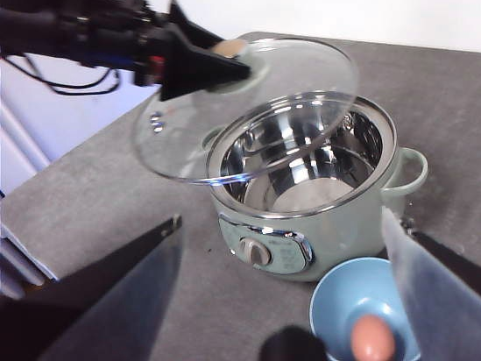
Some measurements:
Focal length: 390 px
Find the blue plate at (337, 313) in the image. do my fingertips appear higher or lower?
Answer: higher
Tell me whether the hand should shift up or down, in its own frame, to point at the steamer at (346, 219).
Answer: down
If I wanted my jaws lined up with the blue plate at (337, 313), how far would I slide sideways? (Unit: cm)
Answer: 5.5 cm right
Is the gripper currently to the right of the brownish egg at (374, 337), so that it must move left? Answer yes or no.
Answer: no
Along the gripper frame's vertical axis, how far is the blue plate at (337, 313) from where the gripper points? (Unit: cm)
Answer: 24.6 cm down
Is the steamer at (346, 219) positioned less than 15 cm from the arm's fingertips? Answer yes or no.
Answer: no
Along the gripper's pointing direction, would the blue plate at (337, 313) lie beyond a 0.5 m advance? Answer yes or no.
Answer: no
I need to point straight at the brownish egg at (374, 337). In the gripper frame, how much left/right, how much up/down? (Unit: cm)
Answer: 8.5 cm right; 23.5 cm down
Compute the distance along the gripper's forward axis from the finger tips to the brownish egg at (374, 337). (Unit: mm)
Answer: 175 mm
